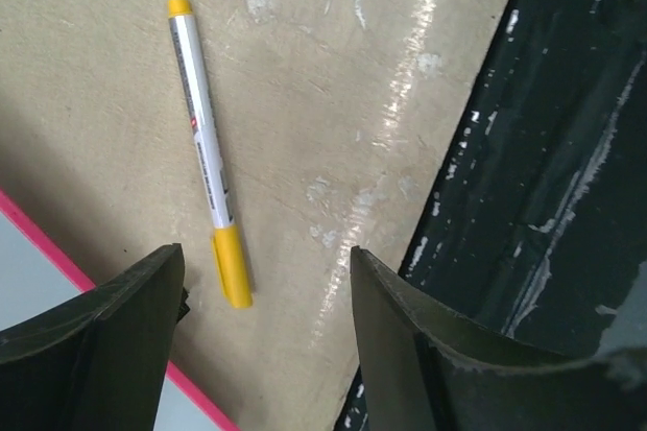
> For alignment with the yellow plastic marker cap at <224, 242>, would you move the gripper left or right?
left
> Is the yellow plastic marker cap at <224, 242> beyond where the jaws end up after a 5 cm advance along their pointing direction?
No
